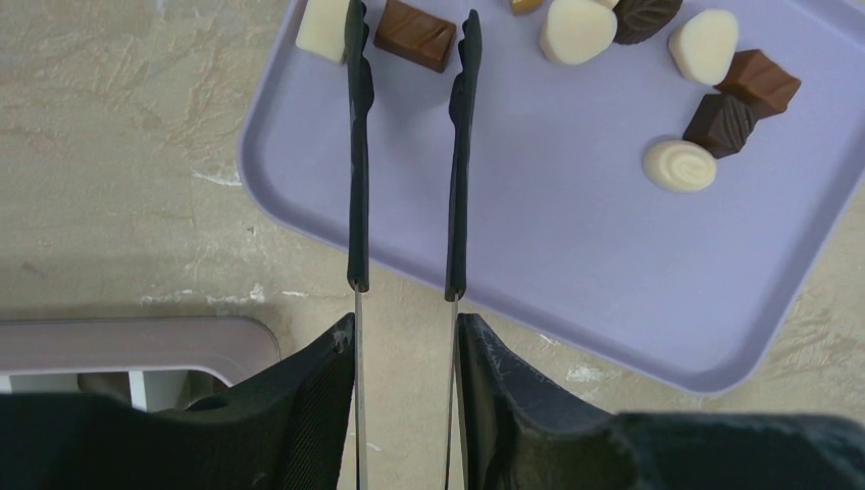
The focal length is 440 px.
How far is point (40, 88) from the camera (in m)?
0.199
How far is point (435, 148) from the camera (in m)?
0.222
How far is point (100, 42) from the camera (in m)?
0.199
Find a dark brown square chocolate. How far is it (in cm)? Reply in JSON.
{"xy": [719, 130], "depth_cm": 22.2}
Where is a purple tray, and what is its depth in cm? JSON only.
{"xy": [650, 275], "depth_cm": 24.7}
